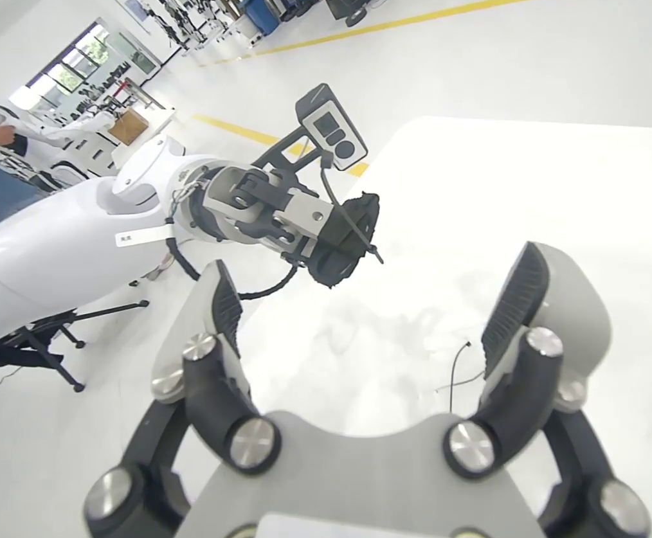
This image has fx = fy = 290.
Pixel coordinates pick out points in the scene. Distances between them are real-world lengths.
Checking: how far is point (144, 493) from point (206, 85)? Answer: 588.9 centimetres
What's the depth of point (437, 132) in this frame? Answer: 47.9 centimetres
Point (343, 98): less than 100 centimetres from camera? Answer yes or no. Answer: No
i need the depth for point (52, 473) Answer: 206.9 centimetres
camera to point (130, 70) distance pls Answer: 532.3 centimetres
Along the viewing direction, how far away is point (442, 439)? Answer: 6.2 centimetres
